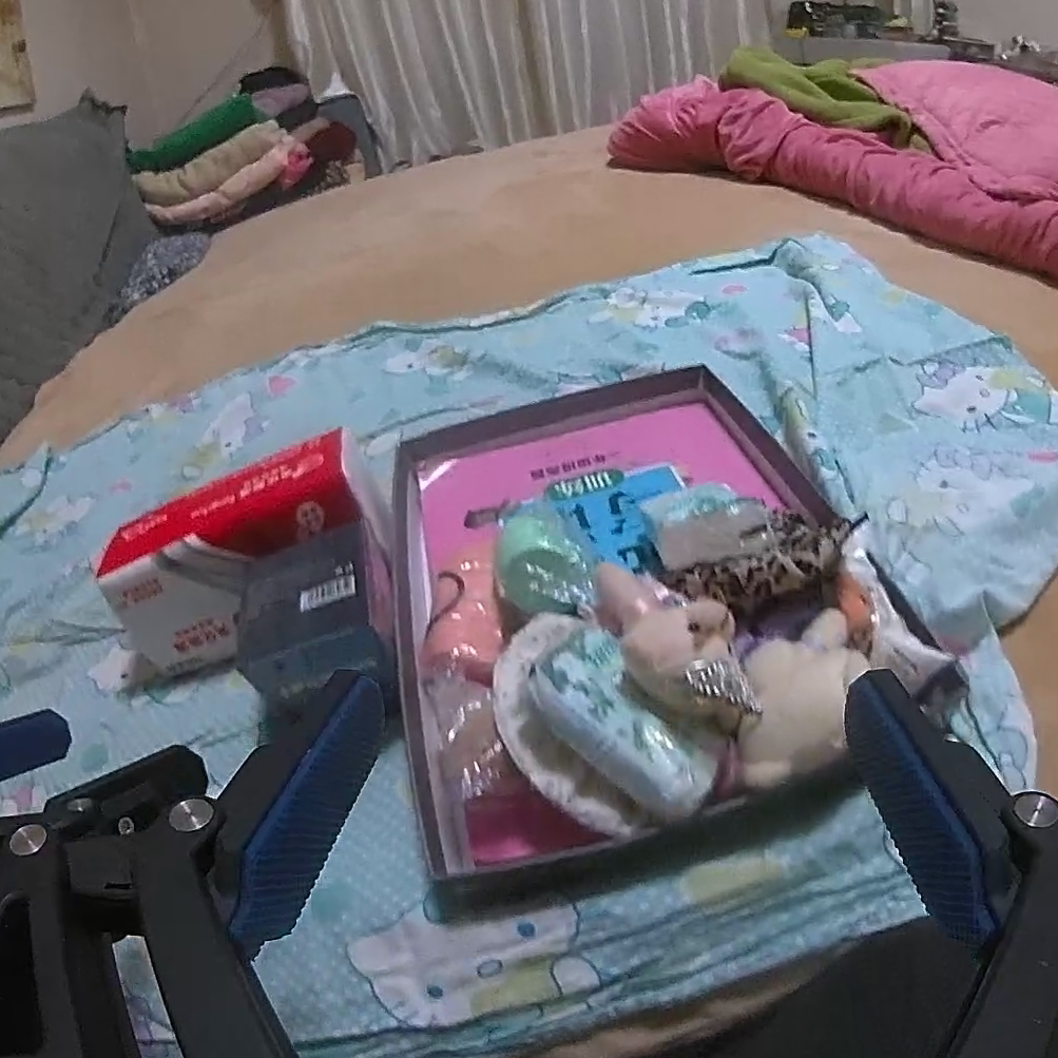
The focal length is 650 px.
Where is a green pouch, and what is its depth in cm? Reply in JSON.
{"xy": [543, 563], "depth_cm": 30.3}
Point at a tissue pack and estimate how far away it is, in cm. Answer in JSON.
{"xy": [622, 716], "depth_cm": 21.9}
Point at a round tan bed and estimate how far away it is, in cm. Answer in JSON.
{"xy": [527, 220], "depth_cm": 93.2}
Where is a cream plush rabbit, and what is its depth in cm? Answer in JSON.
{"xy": [686, 632], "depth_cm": 23.0}
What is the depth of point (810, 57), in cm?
250.0
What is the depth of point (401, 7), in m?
2.01
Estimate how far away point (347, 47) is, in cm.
204.3
